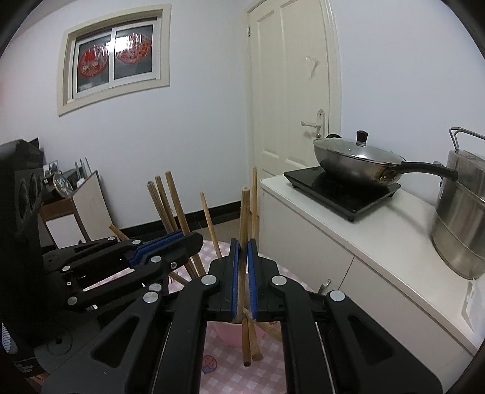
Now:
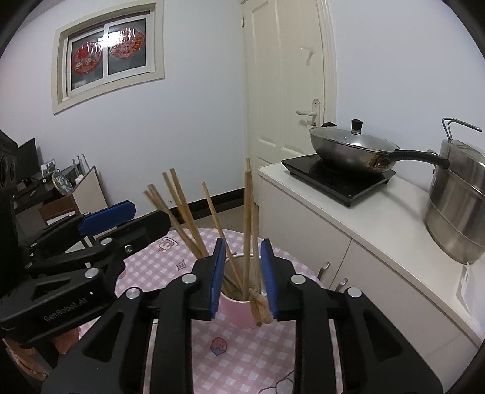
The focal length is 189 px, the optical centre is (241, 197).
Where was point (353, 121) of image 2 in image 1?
[358, 133]
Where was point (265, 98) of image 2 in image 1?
[270, 108]
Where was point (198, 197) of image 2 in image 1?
[196, 209]
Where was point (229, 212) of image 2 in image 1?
[230, 224]
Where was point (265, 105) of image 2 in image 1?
[270, 116]
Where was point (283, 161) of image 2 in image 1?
[286, 173]
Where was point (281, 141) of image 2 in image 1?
[284, 153]
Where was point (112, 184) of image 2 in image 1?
[113, 190]
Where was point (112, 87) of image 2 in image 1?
[118, 92]
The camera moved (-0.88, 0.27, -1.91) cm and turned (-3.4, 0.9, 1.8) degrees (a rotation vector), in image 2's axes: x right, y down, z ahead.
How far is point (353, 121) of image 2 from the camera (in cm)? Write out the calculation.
In image 1: (358, 133)
Lens distortion: too large to triangulate
Estimated depth ≈ 48.1 cm
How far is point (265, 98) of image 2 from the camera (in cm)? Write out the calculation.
In image 1: (270, 108)
Lens distortion: too large to triangulate
Estimated depth ≈ 122.4 cm
